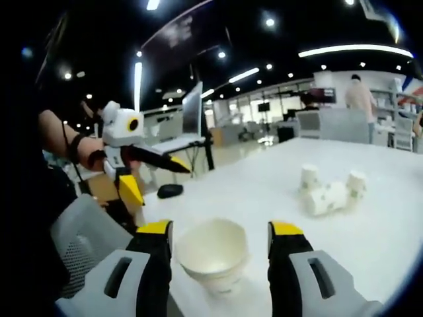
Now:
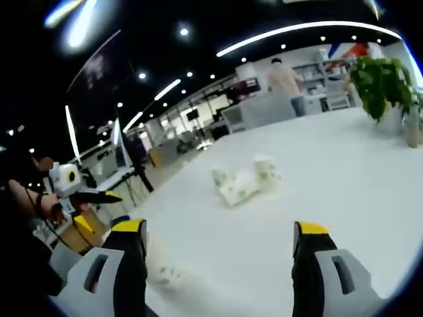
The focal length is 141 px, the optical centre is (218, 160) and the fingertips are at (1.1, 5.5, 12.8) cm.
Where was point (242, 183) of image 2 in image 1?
[336, 195]
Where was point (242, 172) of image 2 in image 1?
[337, 183]
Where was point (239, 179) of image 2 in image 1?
[333, 189]
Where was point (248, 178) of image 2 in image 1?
[341, 192]
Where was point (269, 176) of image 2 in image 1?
[358, 196]
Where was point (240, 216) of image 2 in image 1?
[322, 229]
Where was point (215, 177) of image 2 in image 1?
[304, 179]
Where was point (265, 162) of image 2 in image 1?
[360, 180]
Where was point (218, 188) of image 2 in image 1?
[307, 192]
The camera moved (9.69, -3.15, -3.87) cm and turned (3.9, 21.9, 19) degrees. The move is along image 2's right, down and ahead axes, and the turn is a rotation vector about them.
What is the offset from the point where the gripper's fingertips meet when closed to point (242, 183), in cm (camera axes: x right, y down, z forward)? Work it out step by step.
Match in image 1: (336, 195)
Lens distortion: too large to triangulate
Depth by eye ≈ 30.3 cm
Right of the camera ≈ 5.3 cm
Down from the camera ≈ 5.0 cm
Offset = (right, down, depth) - fingertips = (5.3, 5.0, 30.3) - (1.1, 5.5, 12.8) = (4.2, -0.5, 17.5) cm
Is that point where the fingertips would close? no
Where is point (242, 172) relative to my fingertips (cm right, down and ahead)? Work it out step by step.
Match in image 1: (337, 183)
Lens distortion: too large to triangulate
Depth by eye ≈ 32.1 cm
Right of the camera = (x - centre x) · depth / focal length = (242 - 218) · 32.1 / 141 = 5.5 cm
Down from the camera = (y - centre y) · depth / focal length = (172 - 160) · 32.1 / 141 = 2.7 cm
Offset = (right, down, depth) - fingertips = (5.5, 2.7, 32.1) - (1.1, 5.5, 12.8) = (4.4, -2.8, 19.3) cm
Is that point where the fingertips would close? no
